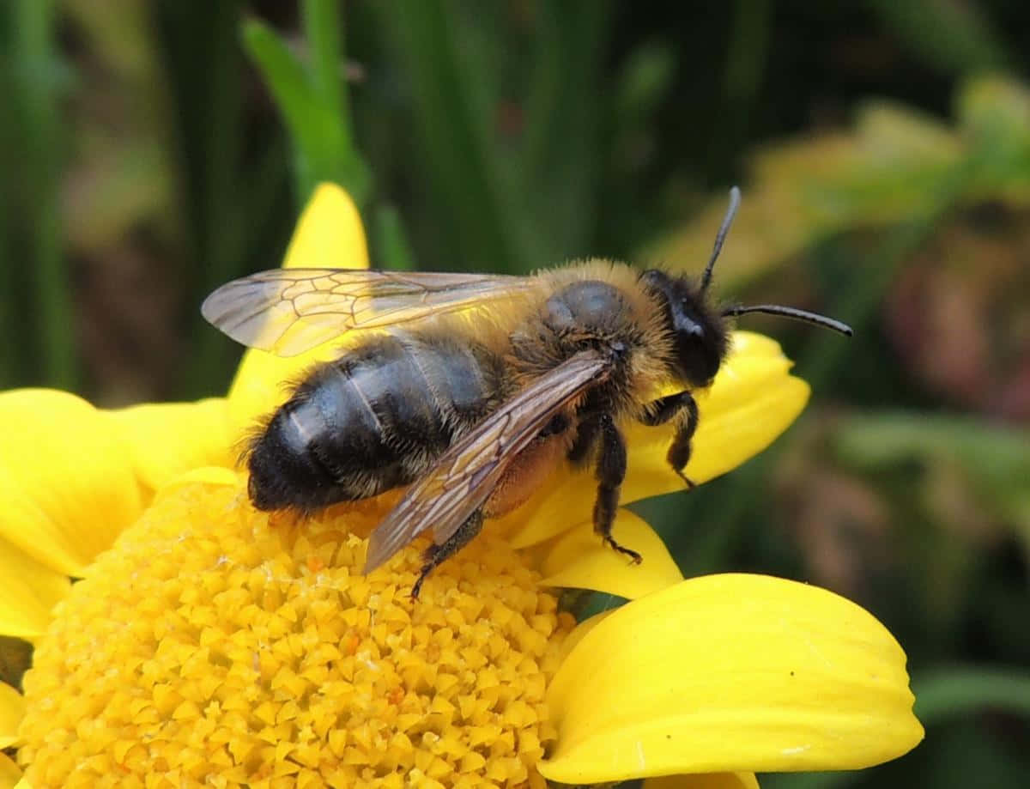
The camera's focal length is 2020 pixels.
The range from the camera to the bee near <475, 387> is 5 cm.
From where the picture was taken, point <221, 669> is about 5 cm away.
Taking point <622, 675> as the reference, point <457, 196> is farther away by 3 cm.
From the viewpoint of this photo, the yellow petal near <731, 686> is 5 cm away.
